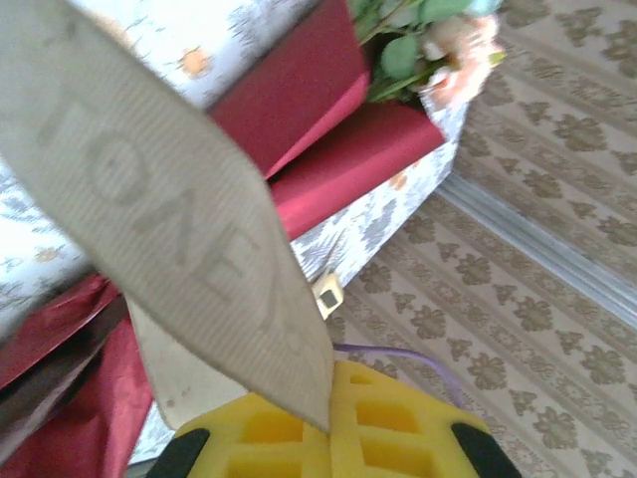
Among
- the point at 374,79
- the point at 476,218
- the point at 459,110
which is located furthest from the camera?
the point at 476,218

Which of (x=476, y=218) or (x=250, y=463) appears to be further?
(x=476, y=218)

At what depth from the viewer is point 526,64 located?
48.9 centimetres

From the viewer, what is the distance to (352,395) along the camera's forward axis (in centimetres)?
7.4

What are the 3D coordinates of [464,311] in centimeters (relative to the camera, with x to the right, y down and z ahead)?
(27.7, 13.9, 75.1)

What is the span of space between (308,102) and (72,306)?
0.182 m

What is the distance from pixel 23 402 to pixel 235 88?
0.680 ft

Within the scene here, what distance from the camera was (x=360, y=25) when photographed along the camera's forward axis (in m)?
0.271

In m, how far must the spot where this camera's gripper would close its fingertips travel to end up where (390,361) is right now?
0.688

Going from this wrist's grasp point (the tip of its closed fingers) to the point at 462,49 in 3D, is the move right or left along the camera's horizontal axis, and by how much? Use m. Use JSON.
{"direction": "right", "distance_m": 0.112}

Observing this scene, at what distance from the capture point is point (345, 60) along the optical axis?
8.19 inches

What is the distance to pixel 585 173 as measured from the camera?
0.559 metres

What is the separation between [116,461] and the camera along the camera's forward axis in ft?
0.736

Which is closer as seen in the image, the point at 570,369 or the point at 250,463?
the point at 250,463

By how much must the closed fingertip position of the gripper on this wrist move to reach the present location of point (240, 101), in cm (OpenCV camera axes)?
(-4.9, -11.4, 12.9)

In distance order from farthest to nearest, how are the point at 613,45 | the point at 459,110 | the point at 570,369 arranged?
1. the point at 570,369
2. the point at 459,110
3. the point at 613,45

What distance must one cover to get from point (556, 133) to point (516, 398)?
456 millimetres

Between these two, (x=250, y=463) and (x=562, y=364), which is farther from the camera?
(x=562, y=364)

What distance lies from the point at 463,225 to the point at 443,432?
0.804 m

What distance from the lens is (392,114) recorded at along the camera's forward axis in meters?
0.254

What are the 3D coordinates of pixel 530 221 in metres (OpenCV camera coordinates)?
(0.406, -0.035, 0.752)

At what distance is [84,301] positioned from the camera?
9.13 inches

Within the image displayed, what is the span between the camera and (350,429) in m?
0.062

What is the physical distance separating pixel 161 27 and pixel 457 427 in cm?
20.6

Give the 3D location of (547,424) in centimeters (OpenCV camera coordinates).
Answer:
(39.1, 32.0, 66.4)

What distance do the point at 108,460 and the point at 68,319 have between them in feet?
0.281

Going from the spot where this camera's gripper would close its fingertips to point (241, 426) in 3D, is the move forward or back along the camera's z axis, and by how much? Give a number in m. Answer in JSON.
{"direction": "back", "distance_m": 0.028}
